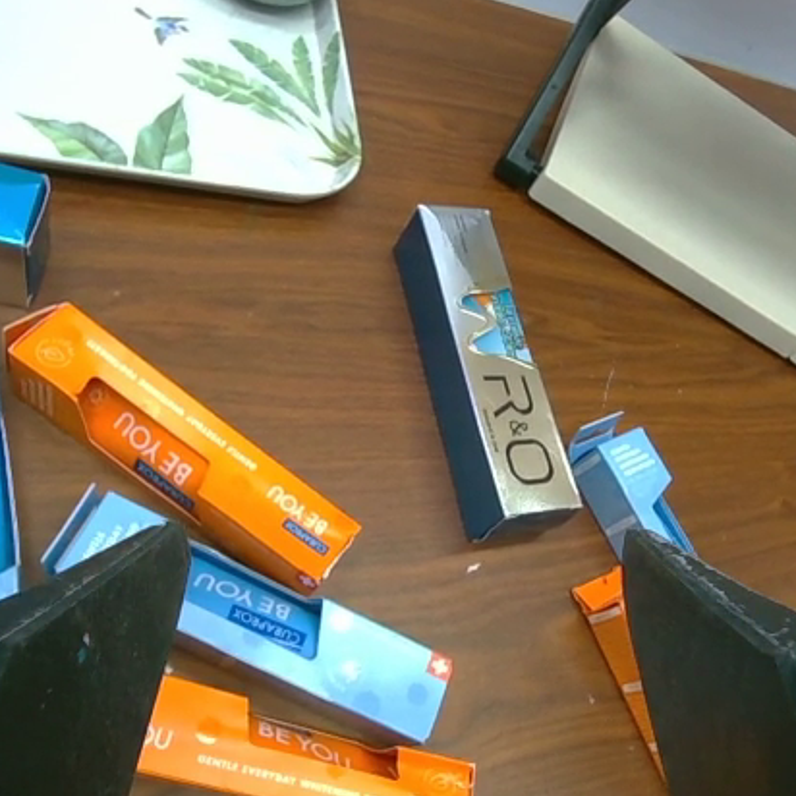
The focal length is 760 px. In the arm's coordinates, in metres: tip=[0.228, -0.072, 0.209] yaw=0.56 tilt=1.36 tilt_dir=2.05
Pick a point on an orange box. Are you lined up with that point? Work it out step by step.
Orange box: at (205, 740)
Spot straight below the gripper: (233, 696)
Offset right in the image ≈ -0.013 m
Offset up in the image ≈ -0.020 m
Image right, in the arm's axes = (cos(yaw), sin(yaw)) = (cos(0.56), sin(0.56)) = (0.847, 0.531)
Image up, in the arm's axes = (-sin(yaw), cos(yaw)) = (-0.531, 0.847)
Move = offset right × image right + offset up × image up = -0.013 × (0.847, 0.531) + (-0.020) × (-0.531, 0.847) = (0.000, -0.024) m
Target = tip + move = (0.228, -0.072) + (0.000, -0.024) = (0.228, -0.096) m
Distance to move = √(0.000² + (-0.024)²) = 0.024 m
Lined up (within 0.02 m)? 0.024 ≥ 0.02, so no
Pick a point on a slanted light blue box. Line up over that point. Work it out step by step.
Slanted light blue box: at (621, 476)
Spot straight below the gripper: (233, 696)
Offset right in the image ≈ 0.186 m
Offset up in the image ≈ 0.121 m
Image right, in the arm's axes = (cos(yaw), sin(yaw)) = (cos(0.56), sin(0.56)) = (0.847, 0.531)
Image up, in the arm's axes = (-sin(yaw), cos(yaw)) = (-0.531, 0.847)
Move = offset right × image right + offset up × image up = 0.186 × (0.847, 0.531) + 0.121 × (-0.531, 0.847) = (0.093, 0.201) m
Target = tip + move = (0.228, -0.072) + (0.093, 0.201) = (0.321, 0.129) m
Distance to move = √(0.093² + 0.201²) = 0.221 m
Already lined up (within 0.02 m)? 0.221 ≥ 0.02, so no
